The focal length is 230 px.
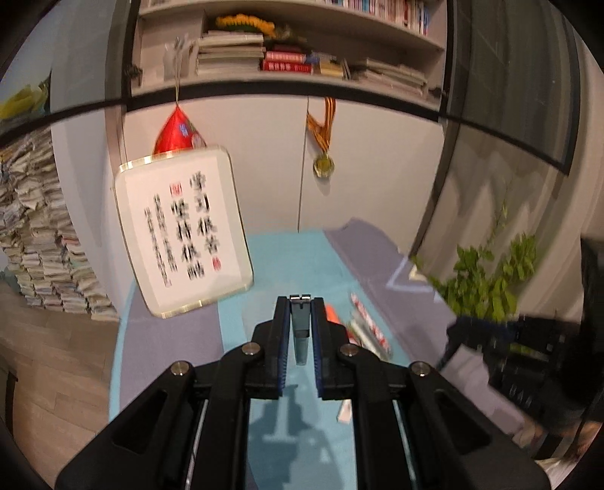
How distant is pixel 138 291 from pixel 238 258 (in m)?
0.208

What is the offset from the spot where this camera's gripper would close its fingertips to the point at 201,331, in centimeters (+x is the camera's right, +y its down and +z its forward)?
(-15.2, 9.3, 17.5)

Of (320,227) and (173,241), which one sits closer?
(173,241)

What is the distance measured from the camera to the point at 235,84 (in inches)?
18.78

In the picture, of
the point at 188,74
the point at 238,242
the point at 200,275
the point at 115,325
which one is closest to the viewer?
the point at 200,275

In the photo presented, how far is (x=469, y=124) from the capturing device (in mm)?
535

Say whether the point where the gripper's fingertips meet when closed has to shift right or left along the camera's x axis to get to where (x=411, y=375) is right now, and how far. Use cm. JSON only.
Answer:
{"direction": "right", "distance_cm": 3.6}

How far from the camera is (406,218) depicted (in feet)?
2.839

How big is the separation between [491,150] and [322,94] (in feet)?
1.979

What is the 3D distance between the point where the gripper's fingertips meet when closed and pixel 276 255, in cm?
34.0

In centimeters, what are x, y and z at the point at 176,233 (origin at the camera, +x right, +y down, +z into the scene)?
(-19.1, -1.9, 31.1)

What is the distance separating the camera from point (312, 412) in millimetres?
227

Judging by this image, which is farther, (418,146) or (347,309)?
(418,146)

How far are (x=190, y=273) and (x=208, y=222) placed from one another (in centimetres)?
8.5

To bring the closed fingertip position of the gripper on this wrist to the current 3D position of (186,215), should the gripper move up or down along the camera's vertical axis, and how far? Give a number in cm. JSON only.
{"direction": "up", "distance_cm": 8.1}

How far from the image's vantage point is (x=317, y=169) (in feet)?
2.126

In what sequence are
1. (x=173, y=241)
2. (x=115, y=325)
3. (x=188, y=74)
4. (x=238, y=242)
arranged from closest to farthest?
1. (x=173, y=241)
2. (x=238, y=242)
3. (x=188, y=74)
4. (x=115, y=325)

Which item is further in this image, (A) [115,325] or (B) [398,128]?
(A) [115,325]

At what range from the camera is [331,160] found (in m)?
0.634

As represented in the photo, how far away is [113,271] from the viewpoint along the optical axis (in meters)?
0.596

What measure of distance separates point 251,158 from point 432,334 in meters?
0.593

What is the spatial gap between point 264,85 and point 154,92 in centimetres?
30.5

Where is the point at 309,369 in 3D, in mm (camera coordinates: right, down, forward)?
(9, 165, 277)

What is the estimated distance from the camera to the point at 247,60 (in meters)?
0.470

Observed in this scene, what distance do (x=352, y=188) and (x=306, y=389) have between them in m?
0.622

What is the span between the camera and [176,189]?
0.302m

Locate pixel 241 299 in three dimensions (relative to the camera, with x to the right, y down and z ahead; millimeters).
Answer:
(-103, 88, 367)
